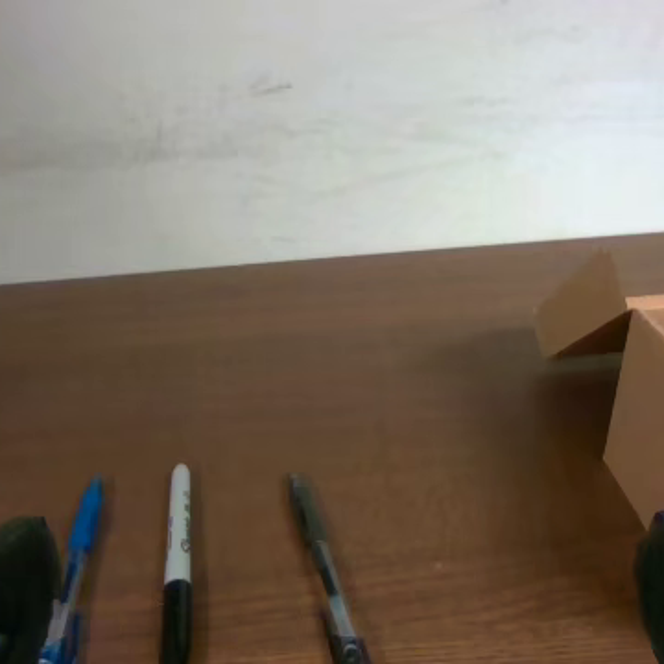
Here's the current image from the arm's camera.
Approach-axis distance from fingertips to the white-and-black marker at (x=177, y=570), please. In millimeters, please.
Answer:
approximately 135 mm
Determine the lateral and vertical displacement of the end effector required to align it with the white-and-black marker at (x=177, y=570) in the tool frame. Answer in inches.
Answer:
left 3.4 in, down 6.1 in
